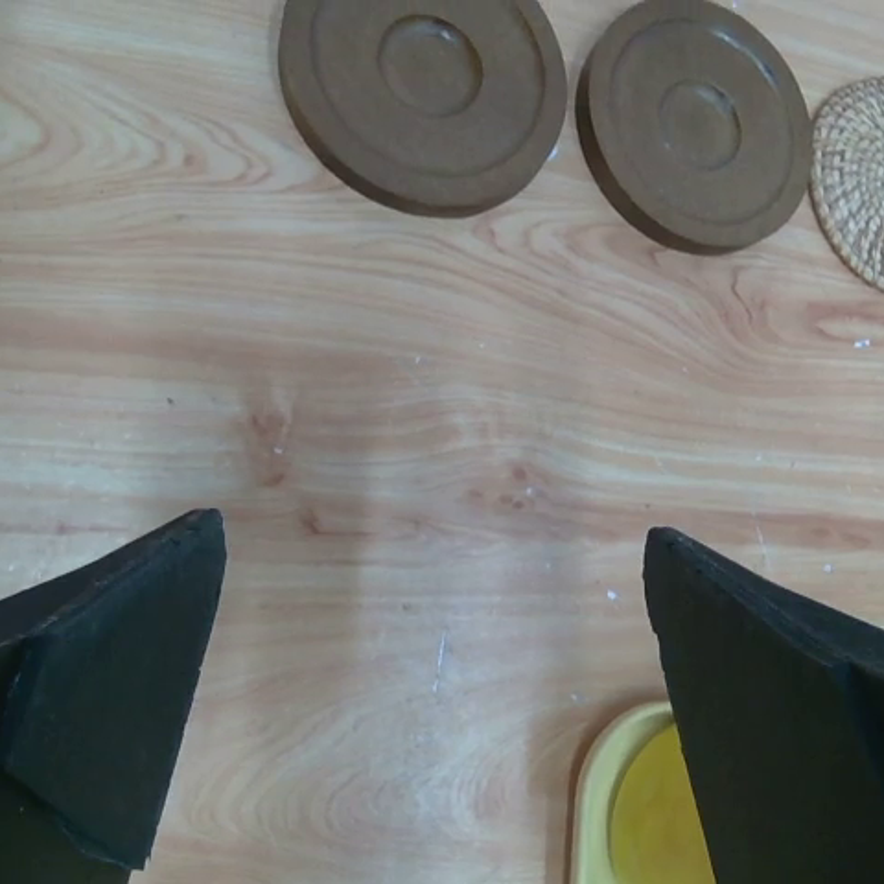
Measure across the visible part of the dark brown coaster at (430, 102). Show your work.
Actual span ≈ 10.4 cm
Edges: (290, 108), (564, 108)
Span in the image = 564 - 290 = 274 px
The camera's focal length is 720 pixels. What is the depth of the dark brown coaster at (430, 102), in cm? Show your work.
Depth = focal length × actual span / span in the image = 720 × 10.4 / 274 = 27.3 cm
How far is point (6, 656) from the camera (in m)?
0.076
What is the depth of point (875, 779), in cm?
7.0
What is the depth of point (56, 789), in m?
0.086
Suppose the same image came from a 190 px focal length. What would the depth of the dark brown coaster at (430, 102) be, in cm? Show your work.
Depth = focal length × actual span / span in the image = 190 × 10.4 / 274 = 7.2 cm
